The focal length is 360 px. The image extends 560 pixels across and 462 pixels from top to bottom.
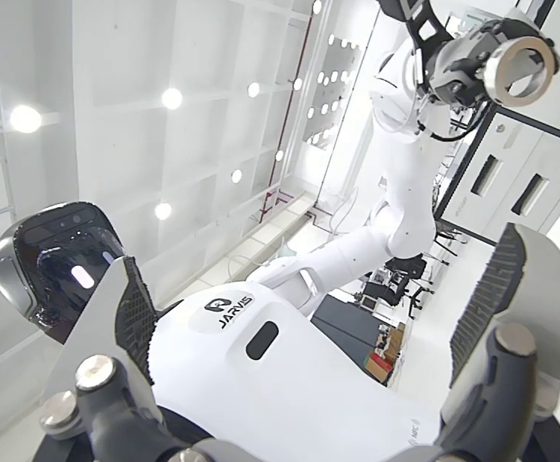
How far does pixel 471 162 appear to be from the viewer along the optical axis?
3.182 ft

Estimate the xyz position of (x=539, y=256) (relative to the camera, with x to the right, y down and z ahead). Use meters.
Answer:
(0.061, 0.006, 0.077)

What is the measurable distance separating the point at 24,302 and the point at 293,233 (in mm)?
6863

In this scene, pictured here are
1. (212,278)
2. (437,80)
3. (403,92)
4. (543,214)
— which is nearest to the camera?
(437,80)

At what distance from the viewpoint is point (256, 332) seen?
47.5cm

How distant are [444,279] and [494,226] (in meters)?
3.51

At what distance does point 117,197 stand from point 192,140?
1329mm

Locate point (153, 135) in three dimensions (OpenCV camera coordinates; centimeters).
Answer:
(-169.4, -124.3, 496.9)

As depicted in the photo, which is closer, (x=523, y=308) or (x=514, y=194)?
(x=523, y=308)

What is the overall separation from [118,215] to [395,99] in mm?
5235

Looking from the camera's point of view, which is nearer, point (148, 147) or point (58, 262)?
point (58, 262)

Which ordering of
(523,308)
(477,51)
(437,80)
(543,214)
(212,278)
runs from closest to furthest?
(523,308) < (477,51) < (437,80) < (543,214) < (212,278)

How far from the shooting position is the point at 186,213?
6126mm

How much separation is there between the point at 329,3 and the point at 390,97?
6.98m

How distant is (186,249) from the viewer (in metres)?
6.43

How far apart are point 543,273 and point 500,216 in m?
1.08

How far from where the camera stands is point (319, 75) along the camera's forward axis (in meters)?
6.61

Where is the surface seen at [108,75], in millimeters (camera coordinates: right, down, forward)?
(-1891, -1689, 4162)

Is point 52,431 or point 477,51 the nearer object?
point 52,431

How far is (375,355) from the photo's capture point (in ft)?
14.36

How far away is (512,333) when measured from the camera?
6.9cm

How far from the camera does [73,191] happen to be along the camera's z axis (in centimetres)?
449.9

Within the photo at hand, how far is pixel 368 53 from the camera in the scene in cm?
629.0
